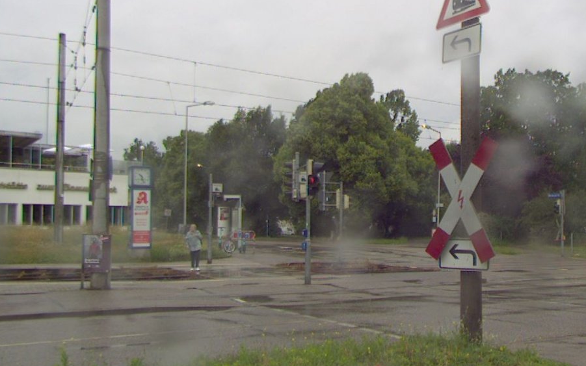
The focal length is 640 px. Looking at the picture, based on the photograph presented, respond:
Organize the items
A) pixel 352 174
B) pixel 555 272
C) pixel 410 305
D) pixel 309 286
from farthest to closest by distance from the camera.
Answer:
pixel 352 174 > pixel 309 286 > pixel 410 305 > pixel 555 272

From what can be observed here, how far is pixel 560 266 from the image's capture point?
6.15 metres

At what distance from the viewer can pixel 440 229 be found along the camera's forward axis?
6663 millimetres

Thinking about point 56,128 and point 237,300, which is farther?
point 56,128

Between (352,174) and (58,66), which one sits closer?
(58,66)

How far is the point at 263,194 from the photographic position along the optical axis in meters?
78.0

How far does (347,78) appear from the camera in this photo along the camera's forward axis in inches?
2561

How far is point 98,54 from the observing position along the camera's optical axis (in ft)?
52.6

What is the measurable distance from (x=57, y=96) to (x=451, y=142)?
82.3 feet

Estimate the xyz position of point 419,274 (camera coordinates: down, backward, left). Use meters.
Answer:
(0.92, -6.59, -1.32)

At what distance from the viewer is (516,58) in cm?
622

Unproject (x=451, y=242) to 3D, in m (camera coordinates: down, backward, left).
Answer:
(0.61, -6.63, -1.69)

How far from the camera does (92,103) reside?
15.9m

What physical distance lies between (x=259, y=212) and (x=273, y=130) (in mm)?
9889

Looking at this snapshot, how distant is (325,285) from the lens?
16421 mm

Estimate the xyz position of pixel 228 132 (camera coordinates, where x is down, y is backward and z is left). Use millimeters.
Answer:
(-5862, -80358, 7711)

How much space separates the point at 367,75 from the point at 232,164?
827 inches

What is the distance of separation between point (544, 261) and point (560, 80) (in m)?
76.6

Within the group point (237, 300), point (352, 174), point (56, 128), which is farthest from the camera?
point (352, 174)

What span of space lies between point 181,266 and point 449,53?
17.2 meters

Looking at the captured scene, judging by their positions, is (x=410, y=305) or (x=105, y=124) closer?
(x=410, y=305)

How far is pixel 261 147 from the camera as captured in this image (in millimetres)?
80967

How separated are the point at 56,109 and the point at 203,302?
18.0 metres
